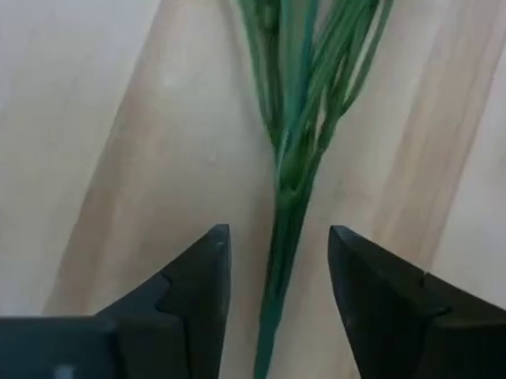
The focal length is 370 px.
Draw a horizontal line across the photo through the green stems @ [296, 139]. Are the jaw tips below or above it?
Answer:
Below.
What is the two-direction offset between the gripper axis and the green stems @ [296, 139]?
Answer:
Right: 4 mm and up: 29 mm.
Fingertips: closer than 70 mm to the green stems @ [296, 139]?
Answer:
Yes.
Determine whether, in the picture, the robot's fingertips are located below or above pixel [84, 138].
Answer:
Below.
